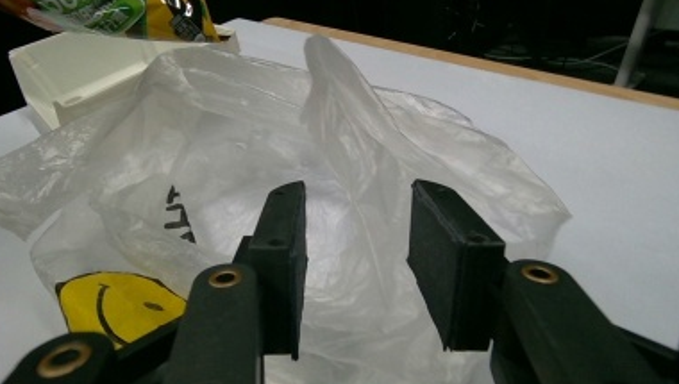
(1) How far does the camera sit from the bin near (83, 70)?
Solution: Approximately 56.1 centimeters.
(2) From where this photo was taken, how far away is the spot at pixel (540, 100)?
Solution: Approximately 37.6 centimeters.
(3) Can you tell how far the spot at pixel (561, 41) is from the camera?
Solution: Approximately 184.0 centimeters.
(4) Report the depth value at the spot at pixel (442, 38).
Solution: Approximately 170.7 centimeters.
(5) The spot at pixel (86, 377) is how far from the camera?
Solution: Approximately 4.9 centimeters.
